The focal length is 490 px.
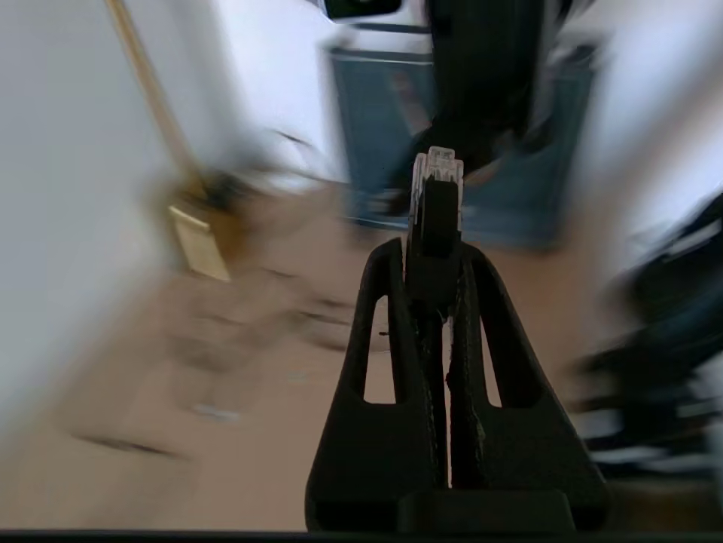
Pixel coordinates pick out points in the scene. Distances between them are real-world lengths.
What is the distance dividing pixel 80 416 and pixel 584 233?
68.0 cm

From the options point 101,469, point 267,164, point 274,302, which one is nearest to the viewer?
point 101,469

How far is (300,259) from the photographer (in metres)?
0.721

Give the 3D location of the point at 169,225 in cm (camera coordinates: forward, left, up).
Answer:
(64.7, 25.0, 6.0)

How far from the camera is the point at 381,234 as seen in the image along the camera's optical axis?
2.431ft

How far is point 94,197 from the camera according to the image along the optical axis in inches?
23.11

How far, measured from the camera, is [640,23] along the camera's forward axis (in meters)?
0.559

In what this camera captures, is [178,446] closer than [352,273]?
Yes

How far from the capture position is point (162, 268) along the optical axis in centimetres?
70.2

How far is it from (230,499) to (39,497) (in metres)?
0.188

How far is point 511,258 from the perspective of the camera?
671 mm

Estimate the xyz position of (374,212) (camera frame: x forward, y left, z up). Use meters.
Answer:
(0.728, -0.018, 0.088)

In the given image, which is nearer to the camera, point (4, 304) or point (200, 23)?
point (4, 304)

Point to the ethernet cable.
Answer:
(436, 197)

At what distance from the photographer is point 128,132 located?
621 millimetres

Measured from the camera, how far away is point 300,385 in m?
0.548

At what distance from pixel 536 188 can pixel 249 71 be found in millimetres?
469

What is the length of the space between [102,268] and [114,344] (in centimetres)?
9.7
